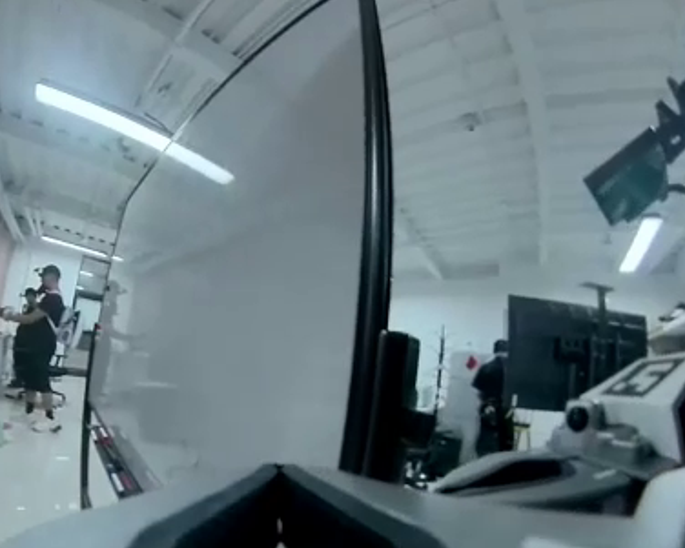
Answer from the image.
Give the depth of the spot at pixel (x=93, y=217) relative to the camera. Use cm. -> About 251.1cm from the camera.
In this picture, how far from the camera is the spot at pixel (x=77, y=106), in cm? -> Somewhere near 97.5cm.
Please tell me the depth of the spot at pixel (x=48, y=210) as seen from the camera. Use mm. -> Depth: 2081mm.
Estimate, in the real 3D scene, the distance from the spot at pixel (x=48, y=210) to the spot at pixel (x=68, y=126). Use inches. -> Around 59.2in, point to point.
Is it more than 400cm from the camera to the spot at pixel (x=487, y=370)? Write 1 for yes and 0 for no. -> 0
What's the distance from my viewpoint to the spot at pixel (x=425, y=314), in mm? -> The camera is 3705mm from the spot at pixel (x=425, y=314).
